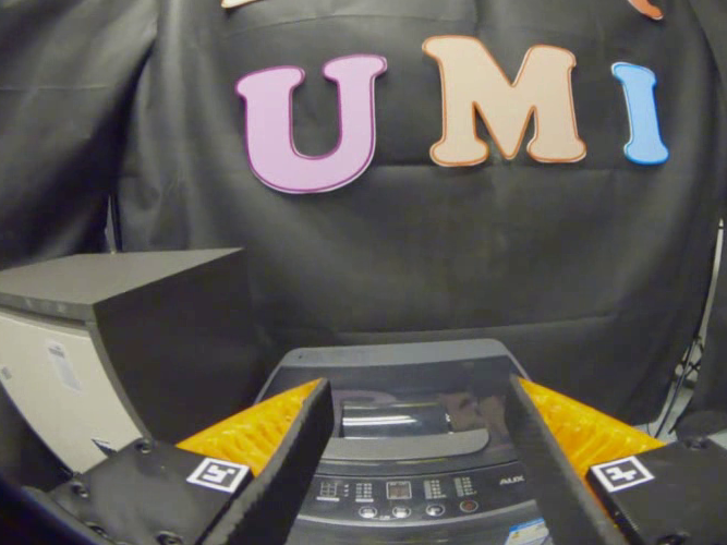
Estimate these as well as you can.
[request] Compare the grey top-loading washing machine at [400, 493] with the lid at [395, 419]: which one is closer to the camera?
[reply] The grey top-loading washing machine.
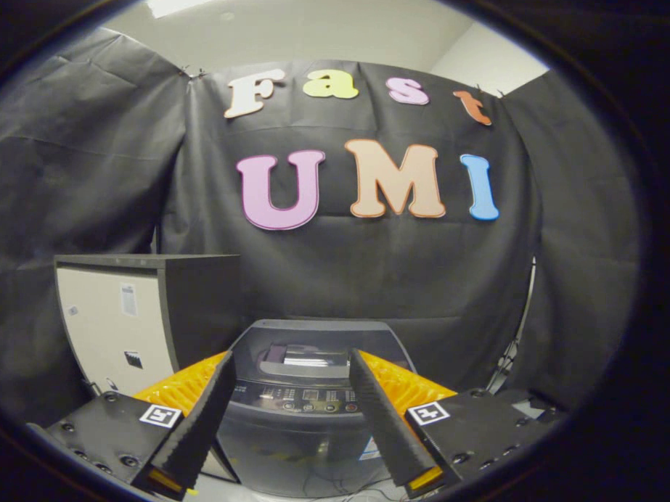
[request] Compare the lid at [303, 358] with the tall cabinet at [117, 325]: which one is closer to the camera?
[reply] The tall cabinet.
